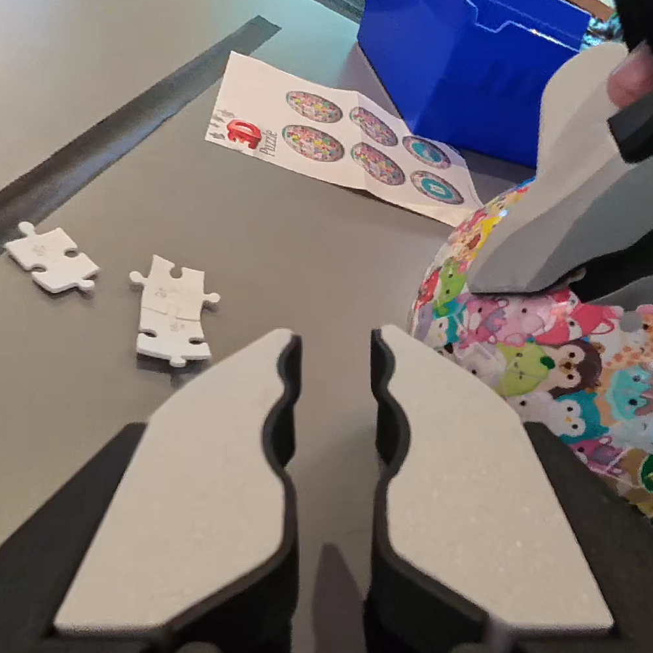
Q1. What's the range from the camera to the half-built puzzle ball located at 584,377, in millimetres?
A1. roughly 136 mm

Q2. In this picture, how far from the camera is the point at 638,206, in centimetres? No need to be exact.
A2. roughly 12 cm

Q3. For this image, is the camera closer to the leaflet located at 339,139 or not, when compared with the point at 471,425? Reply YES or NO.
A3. NO

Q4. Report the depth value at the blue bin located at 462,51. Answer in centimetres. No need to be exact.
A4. roughly 42 cm

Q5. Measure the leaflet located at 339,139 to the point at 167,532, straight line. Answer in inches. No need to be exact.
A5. roughly 15 in

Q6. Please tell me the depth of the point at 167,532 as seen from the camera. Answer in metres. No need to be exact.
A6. roughly 0.07 m

